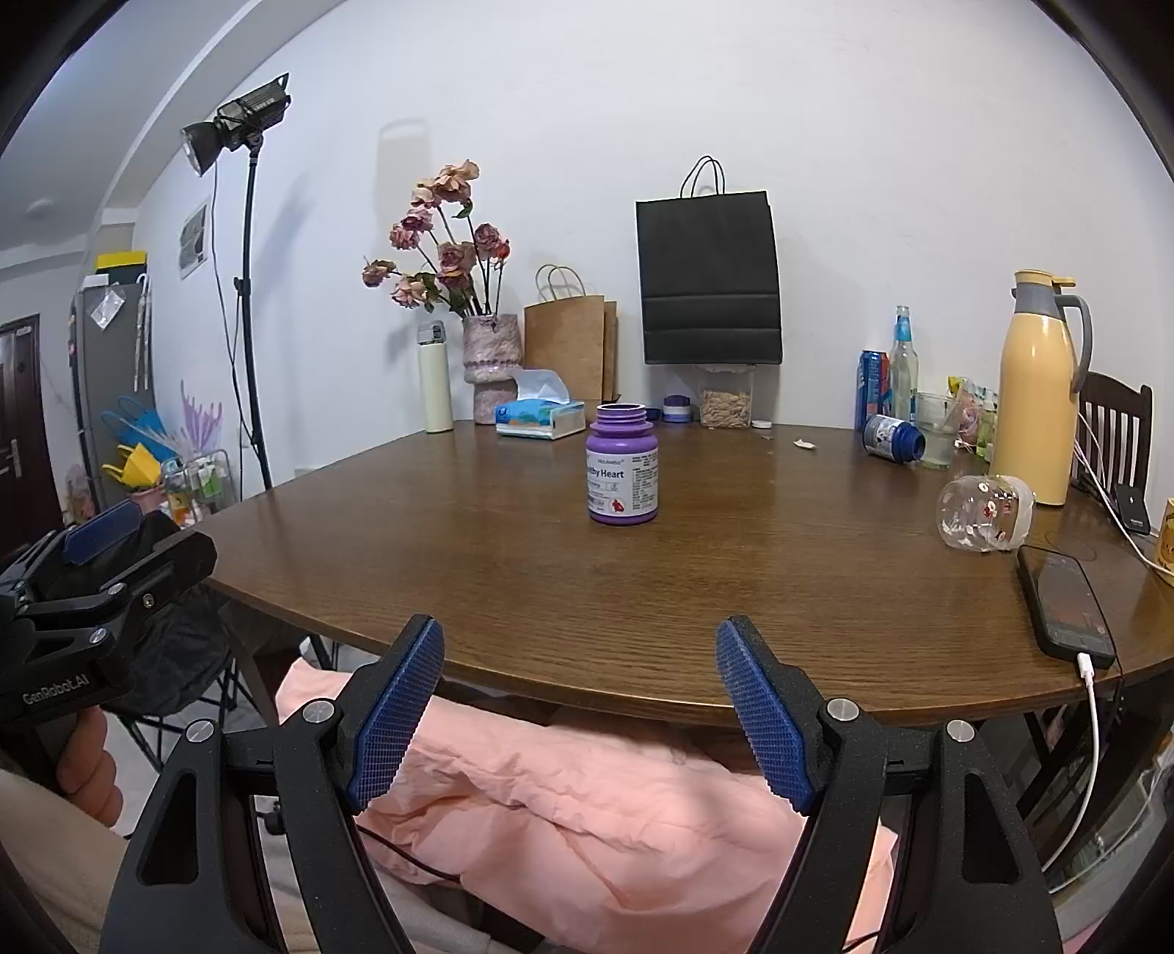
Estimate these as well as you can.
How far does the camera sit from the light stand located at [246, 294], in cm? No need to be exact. 78 cm
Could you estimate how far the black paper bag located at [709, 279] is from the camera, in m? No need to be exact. 0.69 m
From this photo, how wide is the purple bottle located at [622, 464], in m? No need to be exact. 0.06 m
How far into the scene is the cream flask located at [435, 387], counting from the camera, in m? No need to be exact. 0.87 m
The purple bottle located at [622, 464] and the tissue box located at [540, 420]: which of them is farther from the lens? the tissue box
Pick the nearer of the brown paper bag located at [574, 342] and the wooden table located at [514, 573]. the wooden table
